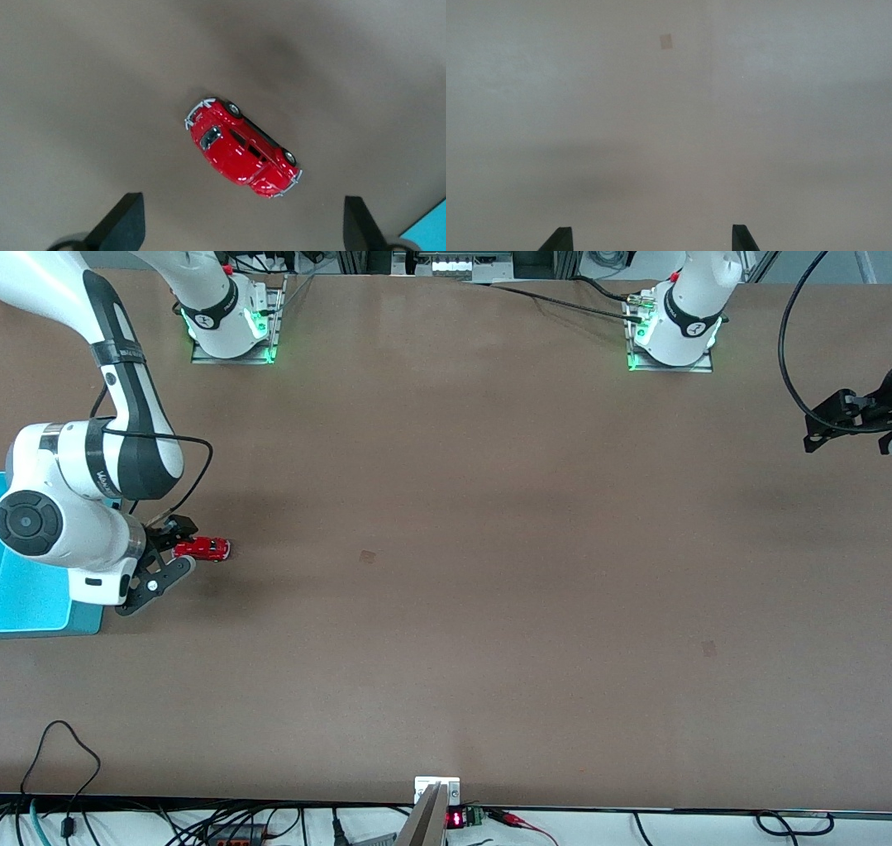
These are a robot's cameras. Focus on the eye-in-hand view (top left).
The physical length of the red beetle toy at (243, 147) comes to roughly 4.4in.
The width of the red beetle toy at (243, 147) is 2.0in.
